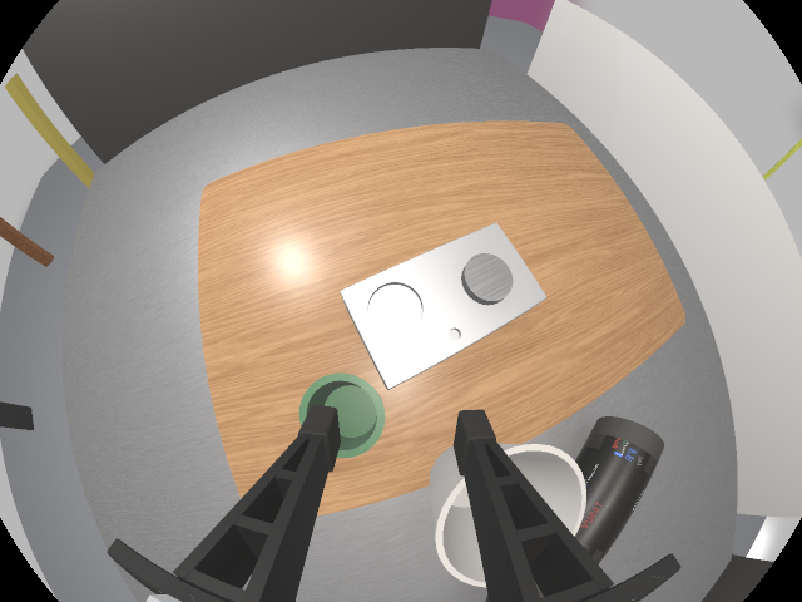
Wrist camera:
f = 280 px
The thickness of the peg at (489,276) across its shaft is 3 cm.
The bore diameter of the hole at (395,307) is 3 cm.
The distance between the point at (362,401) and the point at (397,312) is 7 cm.
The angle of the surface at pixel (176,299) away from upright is 90°.
